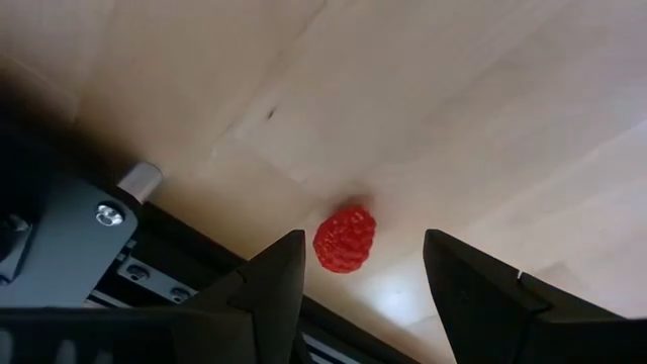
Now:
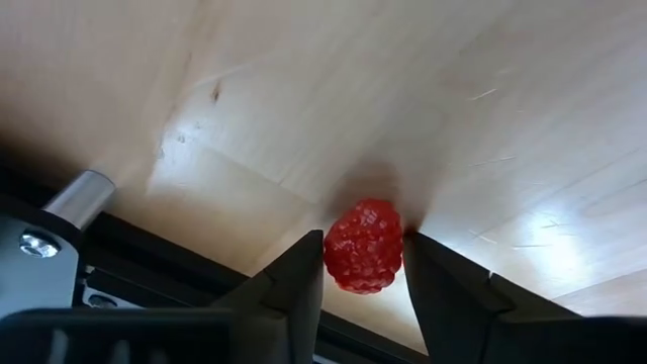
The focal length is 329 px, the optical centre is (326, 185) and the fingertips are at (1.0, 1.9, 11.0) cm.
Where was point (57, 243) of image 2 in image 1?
[124, 214]
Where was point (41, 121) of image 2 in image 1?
[121, 119]
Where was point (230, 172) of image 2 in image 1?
[264, 172]
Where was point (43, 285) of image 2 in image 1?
[95, 253]
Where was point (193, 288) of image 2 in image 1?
[209, 266]
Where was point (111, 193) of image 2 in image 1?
[160, 182]
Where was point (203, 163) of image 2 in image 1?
[245, 163]
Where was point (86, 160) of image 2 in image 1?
[144, 153]
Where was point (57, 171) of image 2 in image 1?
[115, 160]
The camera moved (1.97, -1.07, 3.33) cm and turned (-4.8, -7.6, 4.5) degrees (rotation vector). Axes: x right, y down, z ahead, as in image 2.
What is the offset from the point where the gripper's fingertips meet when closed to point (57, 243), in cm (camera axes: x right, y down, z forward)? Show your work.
Same point in image 1: (124, 214)
Lens distortion: small
Without the rotation = (124, 214) rotated by (4.8, 7.6, -4.5) degrees = (182, 198)
Shift in x = 182 - 57 = 125 px
Pixels from centre = 182 - 326 = -144 px
Depth = (focal length * move right - pixels from centre * move ahead) / shift = (329 * 1.97 - (-144) * 3.33) / 125 = (648.13 - (-479.52)) / 125 = 1127.65 / 125 = 9.0 cm
Right of the camera = (x - centre x) * depth / focal length = (57 - 326) * 9.0 / 329 = -7.4 cm
Down from the camera = (y - centre y) * depth / focal length = (243 - 185) * 9.0 / 329 = 1.6 cm
From the fingertips = (right, down, depth) - fingertips = (-7.4, 1.6, 9.0) - (1.0, 1.9, 11.0) = (-8.4, -0.3, -2.0) cm
Is that point where the fingertips would close? no
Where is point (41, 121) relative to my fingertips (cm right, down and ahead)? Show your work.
Same point in image 1: (121, 119)
Lens distortion: small
Without the rotation = (121, 119) rotated by (4.8, 7.6, -4.5) degrees = (169, 109)
Shift in x = 169 - 41 = 128 px
Pixels from centre = 169 - 326 = -157 px
Depth = (focal length * move right - pixels from centre * move ahead) / shift = (329 * 1.97 - (-157) * 3.33) / 128 = (648.13 - (-522.81)) / 128 = 1170.94 / 128 = 9.1 cm
Right of the camera = (x - centre x) * depth / focal length = (41 - 326) * 9.1 / 329 = -7.9 cm
Down from the camera = (y - centre y) * depth / focal length = (121 - 185) * 9.1 / 329 = -1.8 cm
From the fingertips = (right, down, depth) - fingertips = (-7.9, -1.8, 9.1) - (1.0, 1.9, 11.0) = (-8.9, -3.7, -1.9) cm
Is that point where the fingertips would close? no
